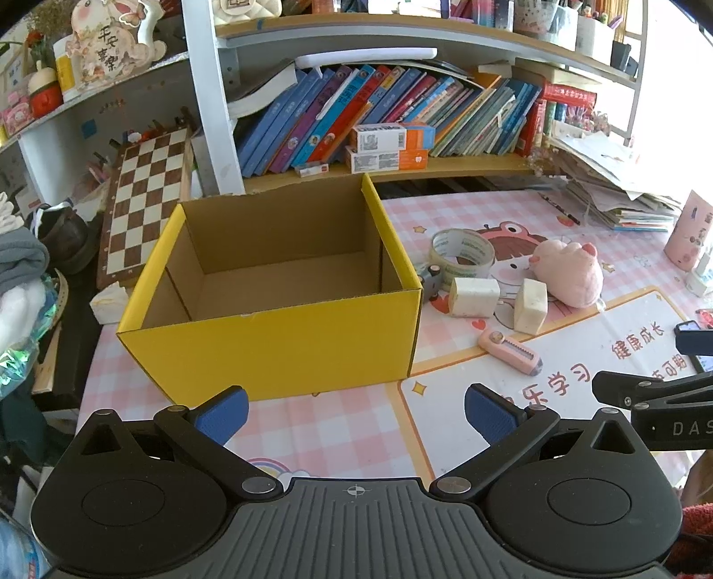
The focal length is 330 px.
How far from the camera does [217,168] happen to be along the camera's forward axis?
456 mm

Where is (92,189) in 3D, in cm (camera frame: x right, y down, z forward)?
(-58.6, -26.0, 52.5)

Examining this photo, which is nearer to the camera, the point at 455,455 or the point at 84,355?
the point at 455,455

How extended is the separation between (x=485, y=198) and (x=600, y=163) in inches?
9.78

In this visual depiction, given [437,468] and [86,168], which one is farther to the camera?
[86,168]

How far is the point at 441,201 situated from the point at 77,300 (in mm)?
626

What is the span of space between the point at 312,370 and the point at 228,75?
66.4 cm

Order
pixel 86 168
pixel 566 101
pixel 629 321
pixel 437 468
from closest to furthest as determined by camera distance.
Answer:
pixel 437 468 < pixel 629 321 < pixel 86 168 < pixel 566 101

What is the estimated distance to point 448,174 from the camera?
0.584m

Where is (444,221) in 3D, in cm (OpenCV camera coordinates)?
(14.0, -14.0, 51.8)

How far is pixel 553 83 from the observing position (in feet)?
1.779

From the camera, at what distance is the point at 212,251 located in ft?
1.352

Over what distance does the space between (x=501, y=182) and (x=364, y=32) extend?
47.4cm

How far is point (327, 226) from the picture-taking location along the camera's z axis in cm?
41.7

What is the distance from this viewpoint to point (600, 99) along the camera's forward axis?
57.5 centimetres

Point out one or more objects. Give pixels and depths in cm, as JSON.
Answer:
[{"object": "chessboard", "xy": [147, 205], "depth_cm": 41.3}, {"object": "open yellow cardboard box", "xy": [276, 348], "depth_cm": 25.1}]

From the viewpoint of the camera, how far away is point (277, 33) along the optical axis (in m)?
0.416

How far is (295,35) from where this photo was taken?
43.1 cm
